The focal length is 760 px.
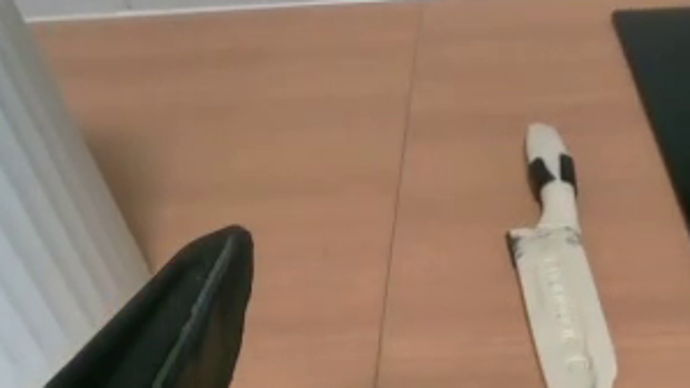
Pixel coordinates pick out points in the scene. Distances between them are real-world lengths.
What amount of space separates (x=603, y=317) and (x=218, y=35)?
1.763 ft

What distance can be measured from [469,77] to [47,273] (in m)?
0.404

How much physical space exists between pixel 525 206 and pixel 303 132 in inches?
7.91

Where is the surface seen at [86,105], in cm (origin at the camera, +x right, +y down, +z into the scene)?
(-21.7, -7.4, 71.2)

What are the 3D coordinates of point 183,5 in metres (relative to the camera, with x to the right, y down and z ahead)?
(-0.168, -0.202, 0.887)

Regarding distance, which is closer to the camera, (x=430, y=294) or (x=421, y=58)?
(x=430, y=294)

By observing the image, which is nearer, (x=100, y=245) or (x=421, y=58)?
(x=100, y=245)

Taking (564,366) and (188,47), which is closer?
(564,366)

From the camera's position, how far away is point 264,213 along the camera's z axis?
1.745 ft

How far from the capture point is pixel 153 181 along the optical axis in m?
0.586

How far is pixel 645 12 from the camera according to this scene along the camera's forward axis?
28.42 inches

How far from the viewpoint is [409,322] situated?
0.420 metres

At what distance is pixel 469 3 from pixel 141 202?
1.386ft

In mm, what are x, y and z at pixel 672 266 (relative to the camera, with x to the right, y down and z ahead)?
(193, 42, 419)

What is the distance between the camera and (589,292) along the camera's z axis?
1.301ft

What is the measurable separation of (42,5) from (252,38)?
0.274 metres

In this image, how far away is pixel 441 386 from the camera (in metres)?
0.375

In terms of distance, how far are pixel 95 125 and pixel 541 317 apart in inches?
17.08

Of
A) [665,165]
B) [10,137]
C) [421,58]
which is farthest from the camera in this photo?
[421,58]

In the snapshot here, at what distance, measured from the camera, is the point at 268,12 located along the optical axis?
2.726 feet

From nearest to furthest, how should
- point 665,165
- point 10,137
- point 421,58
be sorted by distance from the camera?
point 10,137
point 665,165
point 421,58

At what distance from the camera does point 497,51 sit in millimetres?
704

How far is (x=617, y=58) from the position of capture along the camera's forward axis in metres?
0.659
